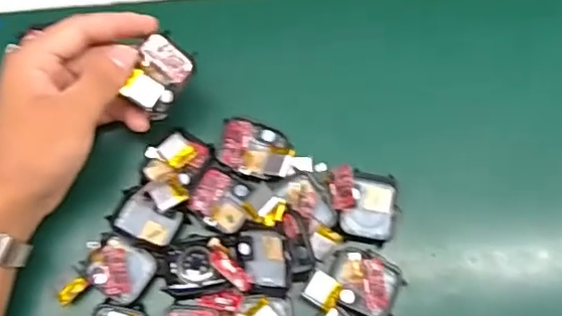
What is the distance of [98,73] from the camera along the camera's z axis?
0.360m

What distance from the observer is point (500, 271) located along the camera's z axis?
0.405 metres

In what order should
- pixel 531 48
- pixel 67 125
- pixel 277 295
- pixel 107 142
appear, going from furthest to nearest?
1. pixel 531 48
2. pixel 107 142
3. pixel 277 295
4. pixel 67 125

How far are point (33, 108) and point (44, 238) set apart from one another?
9.3 cm

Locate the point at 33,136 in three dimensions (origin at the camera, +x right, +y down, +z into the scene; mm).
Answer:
(-138, -12, 336)

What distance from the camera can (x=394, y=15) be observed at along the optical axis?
0.483 m

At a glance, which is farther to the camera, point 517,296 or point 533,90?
point 533,90

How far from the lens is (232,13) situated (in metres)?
0.475

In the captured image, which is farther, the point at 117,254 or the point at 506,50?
the point at 506,50

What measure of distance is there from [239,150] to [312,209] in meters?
0.062

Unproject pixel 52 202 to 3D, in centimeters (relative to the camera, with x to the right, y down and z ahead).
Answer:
(-14.1, 2.8, 37.0)

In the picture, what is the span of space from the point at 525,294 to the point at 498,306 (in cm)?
1.9

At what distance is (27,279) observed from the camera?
374 millimetres

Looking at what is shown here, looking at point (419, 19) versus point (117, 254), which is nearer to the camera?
point (117, 254)

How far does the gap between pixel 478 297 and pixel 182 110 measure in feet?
0.823

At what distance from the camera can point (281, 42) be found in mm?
490

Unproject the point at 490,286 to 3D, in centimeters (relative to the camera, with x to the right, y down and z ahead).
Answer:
(13.4, 8.4, 40.3)

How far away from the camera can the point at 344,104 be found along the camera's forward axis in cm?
50.3

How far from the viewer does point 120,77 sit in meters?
0.365

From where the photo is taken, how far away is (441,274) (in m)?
0.407

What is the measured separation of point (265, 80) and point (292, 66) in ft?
0.077

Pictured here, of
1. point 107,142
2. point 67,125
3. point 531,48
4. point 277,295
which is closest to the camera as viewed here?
point 67,125

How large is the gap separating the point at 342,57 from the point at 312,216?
0.154m
